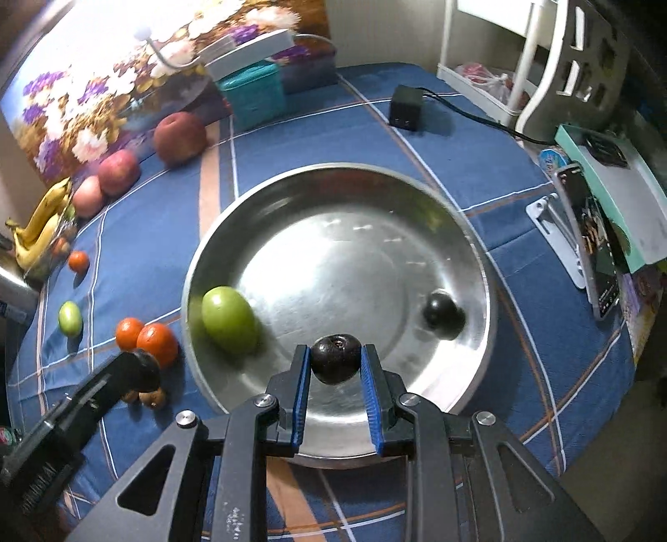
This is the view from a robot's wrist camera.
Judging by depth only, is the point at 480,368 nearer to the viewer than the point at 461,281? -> yes
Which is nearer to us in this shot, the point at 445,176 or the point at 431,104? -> the point at 445,176
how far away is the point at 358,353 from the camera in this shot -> 11.8 centimetres
